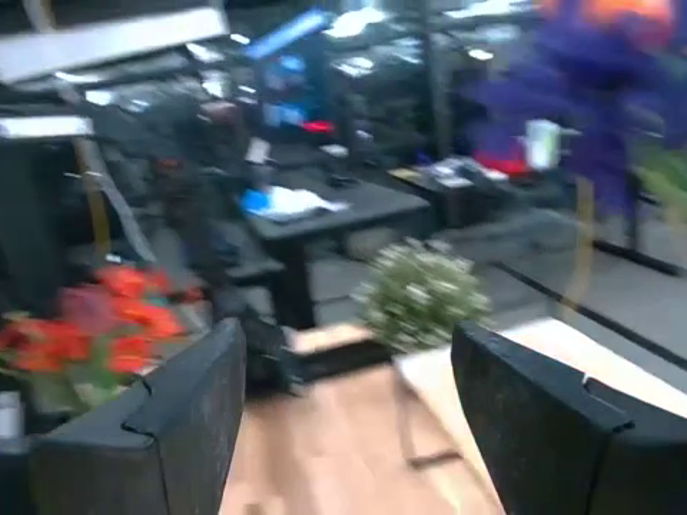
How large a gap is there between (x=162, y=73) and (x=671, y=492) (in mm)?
3702

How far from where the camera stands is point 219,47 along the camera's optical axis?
3288 mm

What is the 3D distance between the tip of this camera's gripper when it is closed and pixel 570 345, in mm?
455

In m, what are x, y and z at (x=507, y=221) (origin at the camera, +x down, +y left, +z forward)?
(-0.318, -1.418, 4.134)

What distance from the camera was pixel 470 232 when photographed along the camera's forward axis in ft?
13.213

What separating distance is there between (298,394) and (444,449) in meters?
0.246

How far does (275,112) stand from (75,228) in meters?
2.445

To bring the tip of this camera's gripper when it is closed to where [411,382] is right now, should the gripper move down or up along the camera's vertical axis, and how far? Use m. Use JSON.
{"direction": "down", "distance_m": 0.109}

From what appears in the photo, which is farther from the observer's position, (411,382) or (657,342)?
(657,342)

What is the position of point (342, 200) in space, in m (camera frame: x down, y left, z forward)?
(-0.171, 0.004, 1.406)

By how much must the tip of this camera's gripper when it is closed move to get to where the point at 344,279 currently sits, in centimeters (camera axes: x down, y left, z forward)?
(14.6, 0.3, 335.3)

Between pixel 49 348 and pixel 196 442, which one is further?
pixel 49 348

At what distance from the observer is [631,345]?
2.185m

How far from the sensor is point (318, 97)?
1.193 m

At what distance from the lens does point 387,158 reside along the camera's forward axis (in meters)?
3.949

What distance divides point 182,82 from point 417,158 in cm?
197.9

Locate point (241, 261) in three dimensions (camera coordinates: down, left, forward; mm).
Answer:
(9, 272, 1215)

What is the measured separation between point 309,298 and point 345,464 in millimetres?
654

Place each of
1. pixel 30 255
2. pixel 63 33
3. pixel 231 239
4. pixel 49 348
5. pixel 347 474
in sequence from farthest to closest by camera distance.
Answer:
pixel 63 33, pixel 30 255, pixel 231 239, pixel 347 474, pixel 49 348

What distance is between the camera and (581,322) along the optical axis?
242.9 centimetres

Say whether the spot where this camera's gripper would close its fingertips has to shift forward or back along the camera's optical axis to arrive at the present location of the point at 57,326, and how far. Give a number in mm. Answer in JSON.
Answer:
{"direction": "forward", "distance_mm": 341}

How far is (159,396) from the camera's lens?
0.067 m

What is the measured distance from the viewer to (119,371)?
1.469 ft

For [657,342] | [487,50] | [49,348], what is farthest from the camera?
[487,50]

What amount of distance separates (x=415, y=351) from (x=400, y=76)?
11.711 ft

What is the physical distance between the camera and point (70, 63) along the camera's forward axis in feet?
9.943

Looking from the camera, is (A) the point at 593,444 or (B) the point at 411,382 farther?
(B) the point at 411,382
